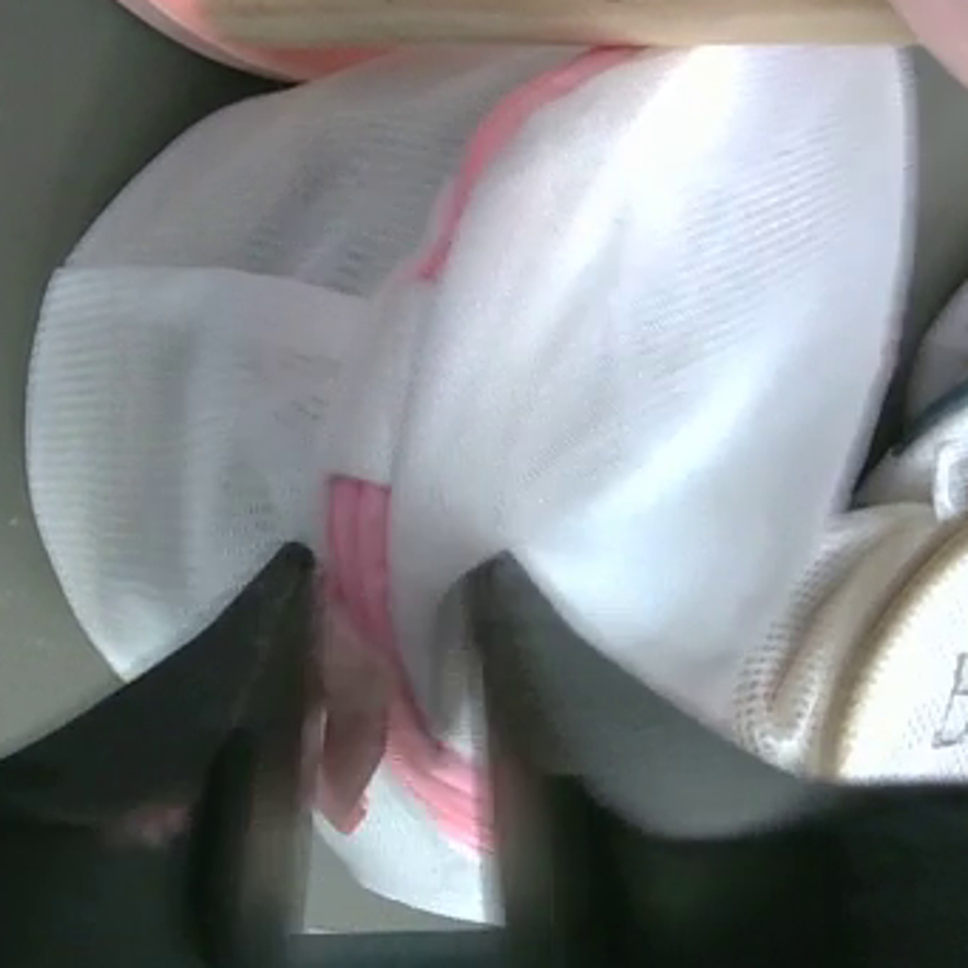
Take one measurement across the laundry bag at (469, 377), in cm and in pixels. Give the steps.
Real size ≈ 12.7 cm
Endpoints: (469, 52), (469, 918)
Apparent size = 918 − 52 = 866 px
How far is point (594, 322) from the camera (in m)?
0.143
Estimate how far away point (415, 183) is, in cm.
15.3
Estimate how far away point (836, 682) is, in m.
0.373
